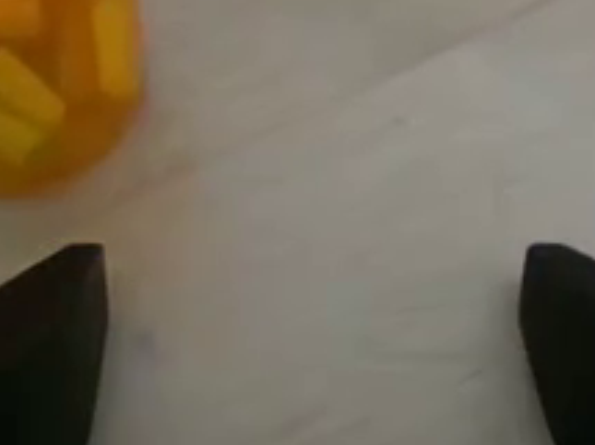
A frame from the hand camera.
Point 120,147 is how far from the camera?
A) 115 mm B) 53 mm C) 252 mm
A
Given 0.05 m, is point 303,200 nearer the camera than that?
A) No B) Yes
A
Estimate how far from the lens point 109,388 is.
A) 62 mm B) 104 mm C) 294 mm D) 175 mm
B
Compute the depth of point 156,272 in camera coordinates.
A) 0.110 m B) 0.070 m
A
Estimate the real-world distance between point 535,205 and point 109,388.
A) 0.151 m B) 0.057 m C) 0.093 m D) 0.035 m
B
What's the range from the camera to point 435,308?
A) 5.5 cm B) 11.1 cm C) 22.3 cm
B
